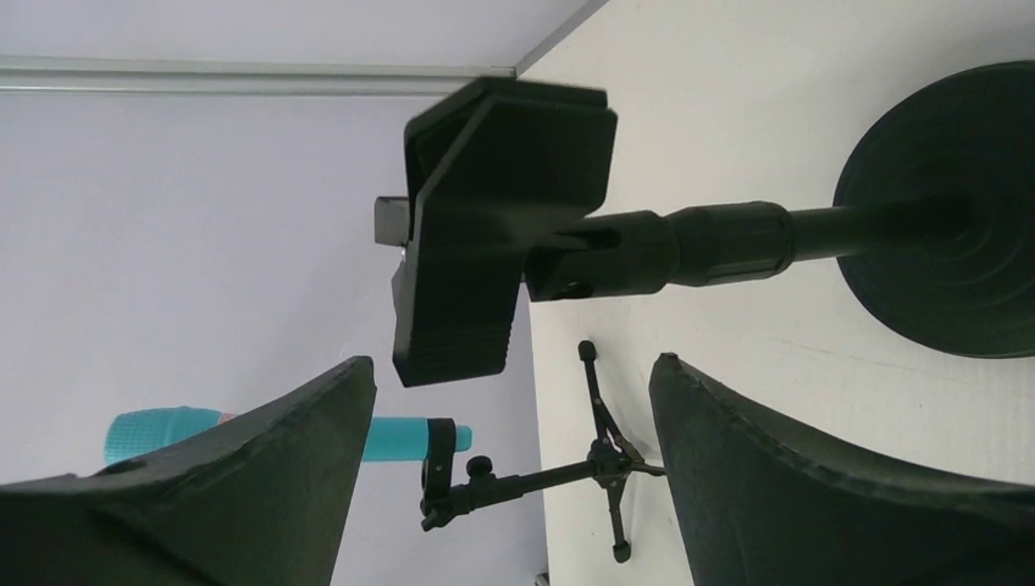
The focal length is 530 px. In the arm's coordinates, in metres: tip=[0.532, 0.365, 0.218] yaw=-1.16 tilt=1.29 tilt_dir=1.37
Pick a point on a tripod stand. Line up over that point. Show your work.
Tripod stand: at (613, 463)
Where the gripper would land: (946, 296)
Offset right in the image ≈ -0.202 m
Offset up in the image ≈ -0.202 m
Image right, in the arm's axes = (cos(yaw), sin(yaw)) = (cos(-1.16), sin(-1.16)) = (0.399, -0.917)
Image up, in the arm's axes = (-sin(yaw), cos(yaw)) = (0.917, 0.399)
Move = offset right × image right + offset up × image up = -0.202 × (0.399, -0.917) + (-0.202) × (0.917, 0.399) = (-0.266, 0.105) m
Goal = tip + move = (0.532, 0.365) + (-0.266, 0.105) = (0.266, 0.470) m
Length of the move = √((-0.266)² + 0.105²) = 0.286 m
Lined up already (within 0.02 m)? 0.286 ≥ 0.02, so no
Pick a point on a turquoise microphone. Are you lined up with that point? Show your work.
Turquoise microphone: at (145, 430)
Where the gripper would land: (946, 296)
Offset right in the image ≈ -0.223 m
Offset up in the image ≈ -0.116 m
Image right, in the arm's axes = (cos(yaw), sin(yaw)) = (cos(-1.16), sin(-1.16)) = (0.399, -0.917)
Image up, in the arm's axes = (-sin(yaw), cos(yaw)) = (0.917, 0.399)
Move = offset right × image right + offset up × image up = -0.223 × (0.399, -0.917) + (-0.116) × (0.917, 0.399) = (-0.195, 0.158) m
Goal = tip + move = (0.532, 0.365) + (-0.195, 0.158) = (0.337, 0.523) m
Length of the move = √((-0.195)² + 0.158²) = 0.251 m
Lined up (within 0.02 m)? 0.251 ≥ 0.02, so no
